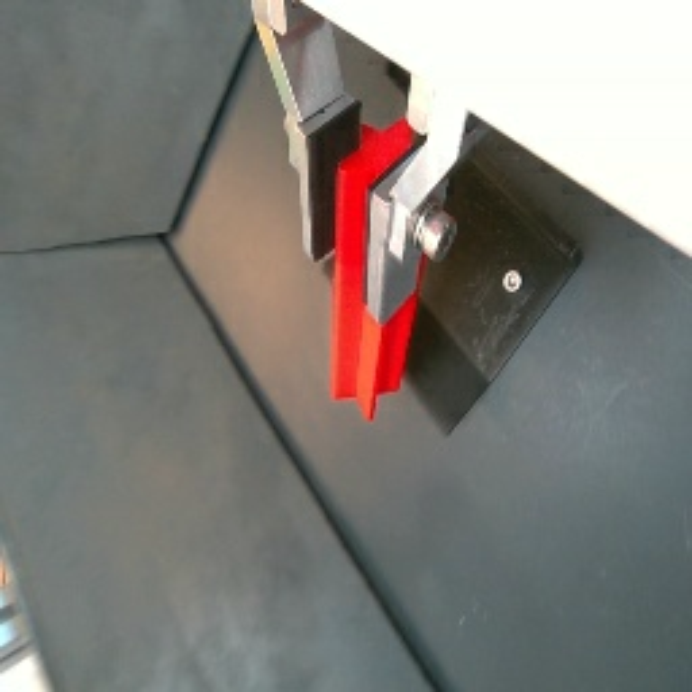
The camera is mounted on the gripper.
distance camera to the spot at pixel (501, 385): 272 millimetres
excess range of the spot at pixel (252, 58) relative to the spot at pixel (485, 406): 81 millimetres
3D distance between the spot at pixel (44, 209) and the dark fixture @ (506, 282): 419 millimetres
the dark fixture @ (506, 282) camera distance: 255 millimetres
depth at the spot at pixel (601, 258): 240 millimetres
